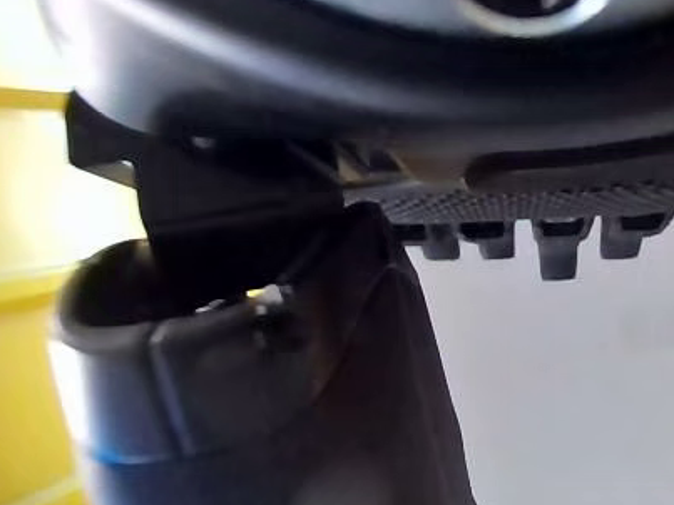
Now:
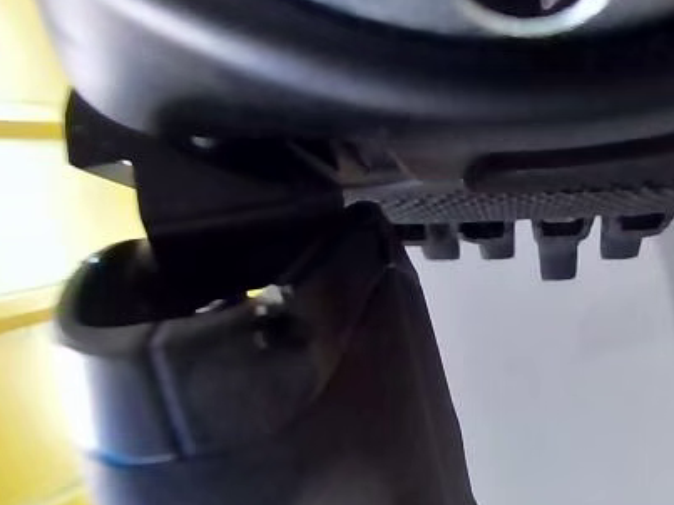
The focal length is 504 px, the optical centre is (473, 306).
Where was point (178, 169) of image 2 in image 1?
on the gripper
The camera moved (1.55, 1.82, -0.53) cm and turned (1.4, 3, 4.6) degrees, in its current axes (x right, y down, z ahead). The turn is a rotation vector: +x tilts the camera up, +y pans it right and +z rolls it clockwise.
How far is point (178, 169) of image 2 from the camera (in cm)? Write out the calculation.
Same point in image 1: it moves with the camera, so can't triangulate
Depth by eye ~ 6.1 cm
